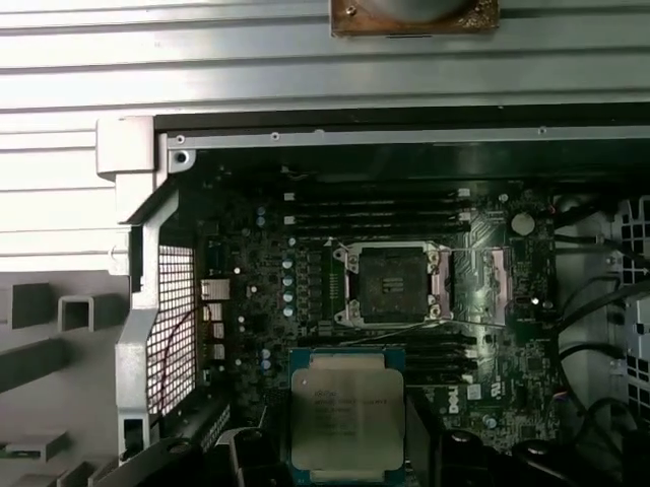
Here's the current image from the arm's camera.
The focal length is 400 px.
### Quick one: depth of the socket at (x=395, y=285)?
351 mm

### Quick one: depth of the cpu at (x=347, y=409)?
151 mm

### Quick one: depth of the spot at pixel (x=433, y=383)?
348 mm

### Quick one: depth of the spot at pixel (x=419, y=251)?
351 mm

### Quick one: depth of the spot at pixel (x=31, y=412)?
371 mm

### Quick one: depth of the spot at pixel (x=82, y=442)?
369 mm

